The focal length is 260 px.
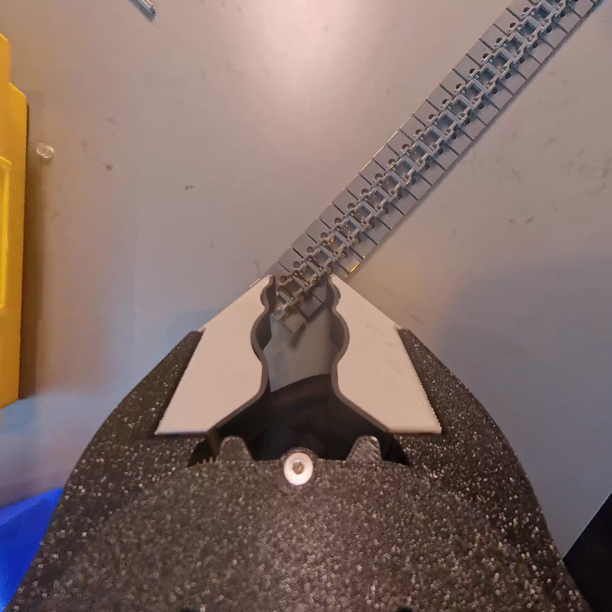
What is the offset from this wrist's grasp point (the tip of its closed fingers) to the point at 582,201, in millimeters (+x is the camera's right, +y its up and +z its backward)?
(168, 49, -4)

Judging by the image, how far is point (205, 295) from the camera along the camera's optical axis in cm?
15.8

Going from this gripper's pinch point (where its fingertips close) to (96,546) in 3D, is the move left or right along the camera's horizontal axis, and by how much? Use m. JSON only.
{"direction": "left", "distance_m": 0.034}

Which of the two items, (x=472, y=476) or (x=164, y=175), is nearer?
(x=472, y=476)

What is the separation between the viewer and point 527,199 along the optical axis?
0.514ft

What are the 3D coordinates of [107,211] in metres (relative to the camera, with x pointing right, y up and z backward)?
(-0.123, 0.059, -0.158)

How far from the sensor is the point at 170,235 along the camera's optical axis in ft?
0.520

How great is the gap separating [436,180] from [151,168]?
175 mm

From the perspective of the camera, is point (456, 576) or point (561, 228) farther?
point (561, 228)

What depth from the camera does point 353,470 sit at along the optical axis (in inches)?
2.04

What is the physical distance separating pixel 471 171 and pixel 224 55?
167mm

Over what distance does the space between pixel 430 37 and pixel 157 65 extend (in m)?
0.169

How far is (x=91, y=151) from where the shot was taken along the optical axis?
0.520 feet

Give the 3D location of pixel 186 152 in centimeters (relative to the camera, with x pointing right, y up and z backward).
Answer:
(-7.4, 9.5, -15.9)

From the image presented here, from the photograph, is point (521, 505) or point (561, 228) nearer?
point (521, 505)

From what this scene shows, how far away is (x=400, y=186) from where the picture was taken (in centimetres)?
15.5

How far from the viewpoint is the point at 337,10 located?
0.518 ft

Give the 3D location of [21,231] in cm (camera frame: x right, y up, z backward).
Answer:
(-16.8, 4.4, -15.2)

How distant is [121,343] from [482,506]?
0.603ft

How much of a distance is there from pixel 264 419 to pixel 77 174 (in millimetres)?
191

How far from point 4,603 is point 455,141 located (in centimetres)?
31.4

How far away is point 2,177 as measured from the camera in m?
0.129

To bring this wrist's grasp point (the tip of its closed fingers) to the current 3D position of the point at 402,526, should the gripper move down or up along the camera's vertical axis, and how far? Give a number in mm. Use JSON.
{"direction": "down", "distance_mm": 53}

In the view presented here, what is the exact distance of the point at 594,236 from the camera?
0.512 feet

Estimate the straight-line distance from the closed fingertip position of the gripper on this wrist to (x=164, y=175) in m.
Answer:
0.110
